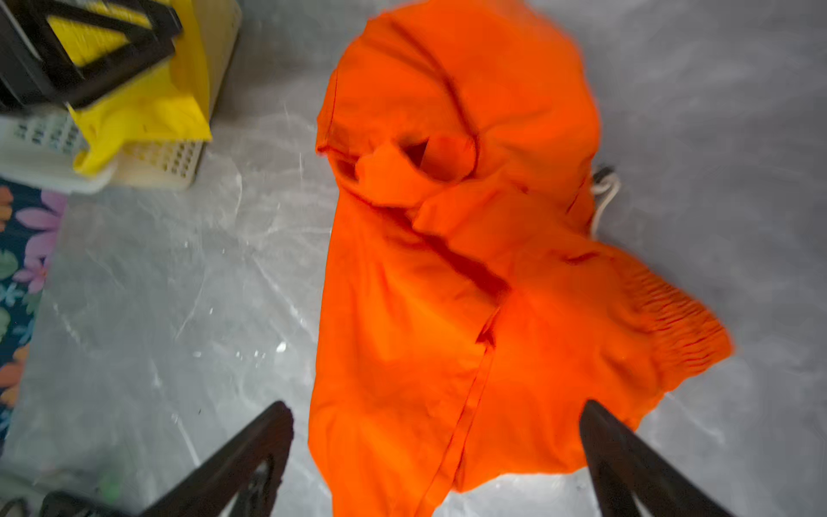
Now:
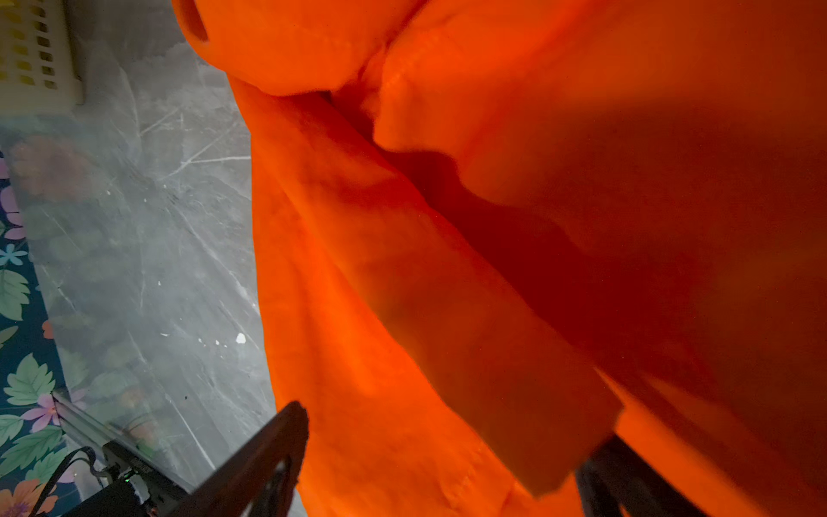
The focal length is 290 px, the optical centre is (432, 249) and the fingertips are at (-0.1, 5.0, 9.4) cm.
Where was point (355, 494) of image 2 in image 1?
[377, 413]
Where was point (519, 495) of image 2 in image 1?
[470, 408]
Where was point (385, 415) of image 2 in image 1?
[395, 376]
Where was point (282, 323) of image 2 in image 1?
[338, 320]
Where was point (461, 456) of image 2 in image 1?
[440, 390]
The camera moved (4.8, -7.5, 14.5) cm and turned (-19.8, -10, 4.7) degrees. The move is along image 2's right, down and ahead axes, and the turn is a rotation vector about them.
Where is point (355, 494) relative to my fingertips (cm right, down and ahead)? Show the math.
In image 1: (377, 413)
Lens distortion: small
With the camera's turn undone = (377, 413) rotated by (19.8, 10, -4.7) degrees = (440, 299)
Parallax in y = 299 - 494 = -195 px
Pixels from centre = 299 - 249 = 50 px
Depth = (focal length × move down - pixels from centre × move ahead) / parallax = (290 × (-7.5) - 50 × 14.5) / (-195) = (-2175 - 725) / (-195) = -2900 / (-195) = 14.9 cm
Right of the camera ≈ -4.0 cm
Down from the camera ≈ 11.8 cm
From the fingertips = (right, down, depth) - fingertips = (-4.0, 11.8, 14.9) - (-0.1, 5.0, 9.4) = (-3.9, 6.8, 5.5) cm
Between the fingers? no
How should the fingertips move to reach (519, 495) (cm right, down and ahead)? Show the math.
In image 1: (470, 408)
Lens distortion: small
With the camera's turn undone = (470, 408) rotated by (19.8, 10, -4.7) degrees = (524, 293)
Parallax in y = 293 - 495 = -202 px
Pixels from centre = 293 - 249 = 44 px
Depth = (focal length × move down - pixels from centre × move ahead) / parallax = (290 × (-7.5) - 44 × 14.5) / (-202) = (-2175 - 638) / (-202) = -2813 / (-202) = 13.9 cm
Right of the camera ≈ 4.2 cm
Down from the camera ≈ 11.1 cm
From the fingertips = (right, down, depth) - fingertips = (4.2, 11.1, 13.9) - (-0.1, 5.0, 9.4) = (4.3, 6.1, 4.5) cm
Between the fingers? no
